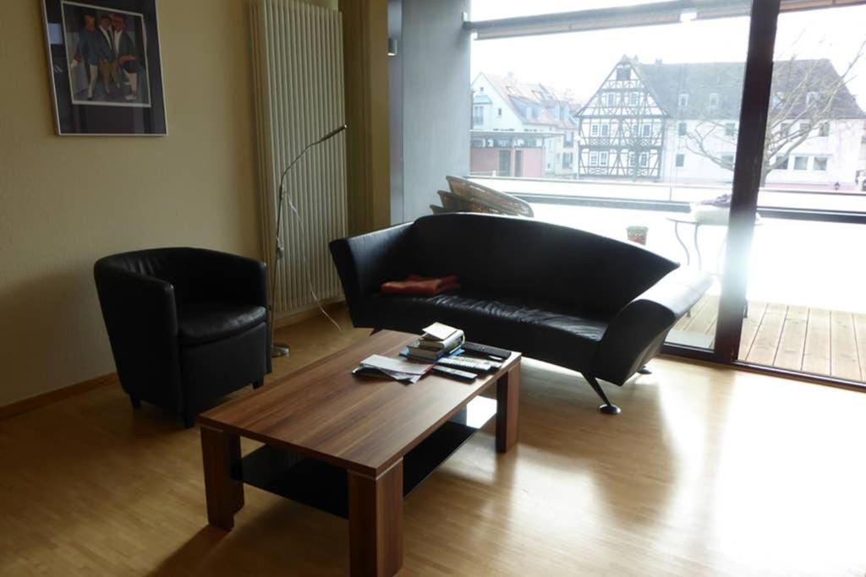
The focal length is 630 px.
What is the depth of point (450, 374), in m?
2.455
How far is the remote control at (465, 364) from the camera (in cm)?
253.7
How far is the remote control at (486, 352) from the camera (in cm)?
269.4
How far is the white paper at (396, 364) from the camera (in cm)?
252.1
